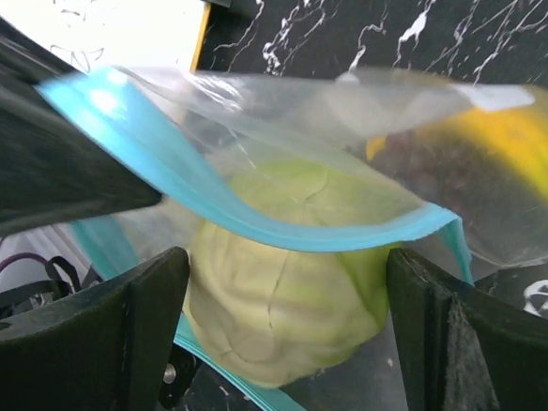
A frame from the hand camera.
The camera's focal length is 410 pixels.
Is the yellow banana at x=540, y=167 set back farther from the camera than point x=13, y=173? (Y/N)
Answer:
Y
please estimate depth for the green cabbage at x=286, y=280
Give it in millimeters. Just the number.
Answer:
129
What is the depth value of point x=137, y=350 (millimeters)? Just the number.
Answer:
104
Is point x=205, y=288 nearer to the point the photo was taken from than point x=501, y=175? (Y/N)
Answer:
Y
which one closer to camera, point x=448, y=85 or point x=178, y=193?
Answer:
point x=178, y=193
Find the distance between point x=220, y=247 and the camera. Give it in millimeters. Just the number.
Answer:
138
